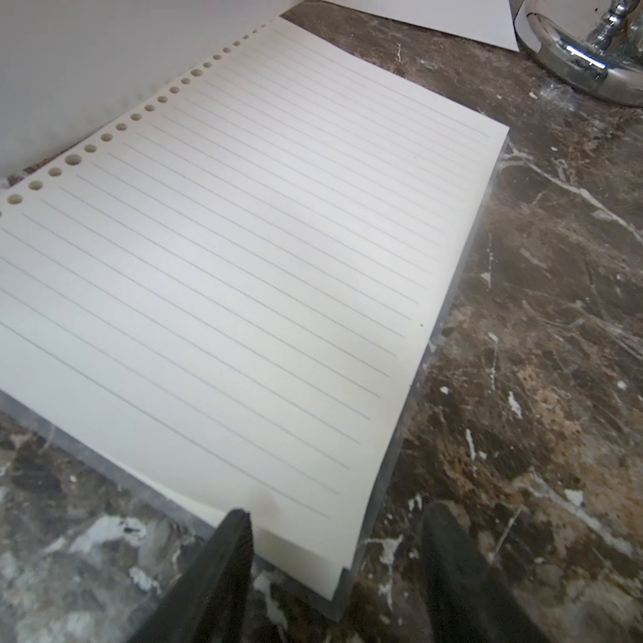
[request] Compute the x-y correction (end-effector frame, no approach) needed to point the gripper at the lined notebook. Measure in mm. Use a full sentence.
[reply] Depth aside, aligning with the lined notebook needs a move of 57 mm to the left and 34 mm up.
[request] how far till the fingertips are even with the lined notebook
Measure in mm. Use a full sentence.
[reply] Along the tool axis, the lined notebook sits beyond the tool tip by 67 mm.
